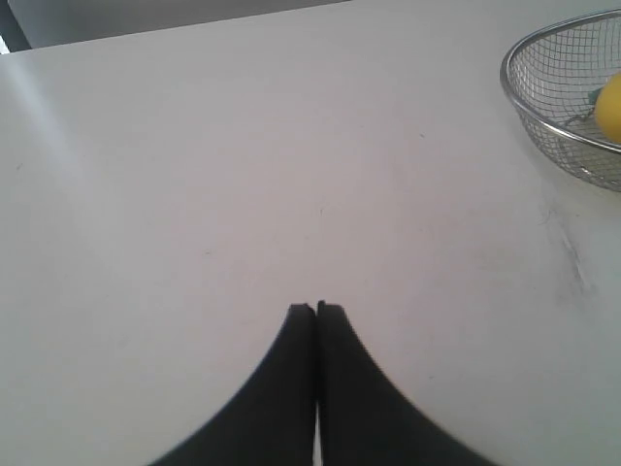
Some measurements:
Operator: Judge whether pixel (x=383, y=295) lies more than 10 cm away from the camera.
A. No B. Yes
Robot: B
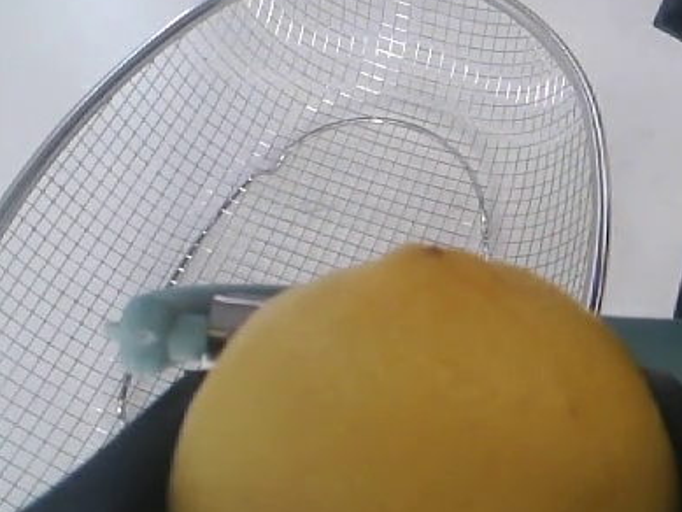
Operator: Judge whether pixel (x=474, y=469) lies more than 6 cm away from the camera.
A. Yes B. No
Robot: A
